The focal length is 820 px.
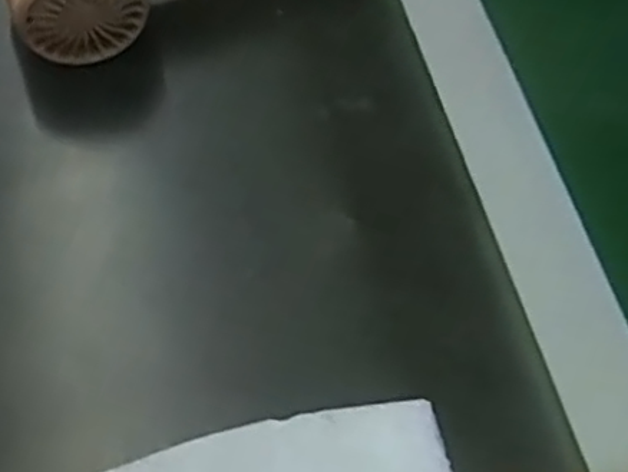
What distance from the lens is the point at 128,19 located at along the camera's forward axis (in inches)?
13.31

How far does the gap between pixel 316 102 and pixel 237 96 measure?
34 mm

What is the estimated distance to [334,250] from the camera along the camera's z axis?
1.056 feet

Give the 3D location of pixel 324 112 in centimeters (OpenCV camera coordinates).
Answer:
(0.4, -5.2, 35.2)

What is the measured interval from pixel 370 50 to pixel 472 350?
150mm

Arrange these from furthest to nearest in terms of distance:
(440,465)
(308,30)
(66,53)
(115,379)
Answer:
1. (308,30)
2. (66,53)
3. (115,379)
4. (440,465)

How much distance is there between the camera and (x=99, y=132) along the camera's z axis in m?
0.346

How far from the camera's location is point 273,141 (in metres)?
0.344

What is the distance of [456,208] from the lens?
32.8 centimetres

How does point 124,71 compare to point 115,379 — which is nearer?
point 115,379

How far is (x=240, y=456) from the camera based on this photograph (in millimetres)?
263

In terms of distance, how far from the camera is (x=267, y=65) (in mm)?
366

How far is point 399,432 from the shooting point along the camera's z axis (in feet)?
0.898

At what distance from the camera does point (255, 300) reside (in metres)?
0.318

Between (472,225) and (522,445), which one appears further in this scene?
(472,225)

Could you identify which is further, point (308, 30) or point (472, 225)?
point (308, 30)

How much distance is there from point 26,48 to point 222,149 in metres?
0.091

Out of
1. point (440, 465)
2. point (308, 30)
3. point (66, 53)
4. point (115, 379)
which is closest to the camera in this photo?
point (440, 465)

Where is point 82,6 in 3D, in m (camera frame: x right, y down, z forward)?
(-0.094, -0.093, 0.326)

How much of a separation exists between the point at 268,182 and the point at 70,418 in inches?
4.76

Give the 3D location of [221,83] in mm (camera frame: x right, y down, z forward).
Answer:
(-40, -66, 356)

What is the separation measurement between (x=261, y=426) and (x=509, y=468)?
0.085 metres

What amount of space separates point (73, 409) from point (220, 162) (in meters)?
0.116
